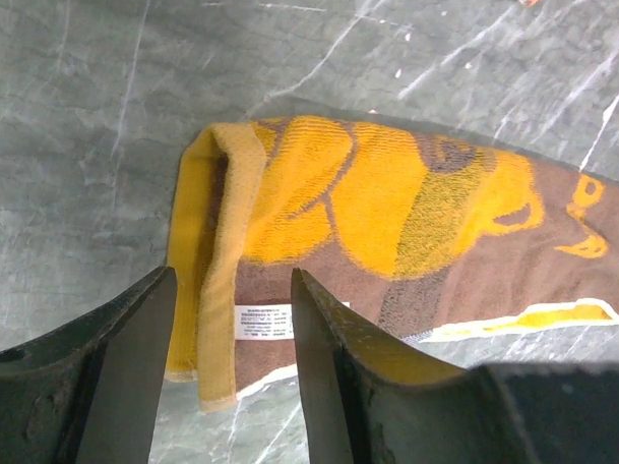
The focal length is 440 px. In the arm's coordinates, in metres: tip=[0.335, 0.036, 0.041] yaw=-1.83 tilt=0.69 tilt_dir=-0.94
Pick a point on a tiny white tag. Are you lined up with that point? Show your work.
Tiny white tag: pixel (264, 322)
Where the gripper would land if lowered straight down: (201, 243)
Error right in the image ≈ 0.027 m
Error up in the image ≈ -0.042 m
Image right, in the arm's axes = (cos(yaw), sin(yaw)) = (cos(-1.83), sin(-1.83)) = (-0.256, -0.967)
Image up, in the arm's axes = (-sin(yaw), cos(yaw)) = (0.967, -0.256)
Move = error right × image right + error up × image up = 0.027 × (-0.256, -0.967) + (-0.042) × (0.967, -0.256) = (-0.048, -0.015) m
Target = tip + move = (0.335, 0.036) + (-0.048, -0.015) = (0.287, 0.021) m
Length of the move = √((-0.048)² + (-0.015)²) = 0.050 m
Lined up (within 0.02 m)? 0.050 ≥ 0.02, so no
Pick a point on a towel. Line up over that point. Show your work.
Towel: pixel (468, 240)
Where the gripper would land if lowered straight down: (201, 243)
Error right in the image ≈ 0.166 m
Error up in the image ≈ -0.033 m
Image right, in the arm's axes = (cos(yaw), sin(yaw)) = (cos(-1.83), sin(-1.83)) = (-0.256, -0.967)
Image up, in the arm's axes = (-sin(yaw), cos(yaw)) = (0.967, -0.256)
Move = error right × image right + error up × image up = 0.166 × (-0.256, -0.967) + (-0.033) × (0.967, -0.256) = (-0.074, -0.152) m
Target = tip + move = (0.335, 0.036) + (-0.074, -0.152) = (0.261, -0.116) m
Length of the move = √((-0.074)² + (-0.152)²) = 0.169 m
Already lined up (within 0.02 m)? 0.169 ≥ 0.02, so no
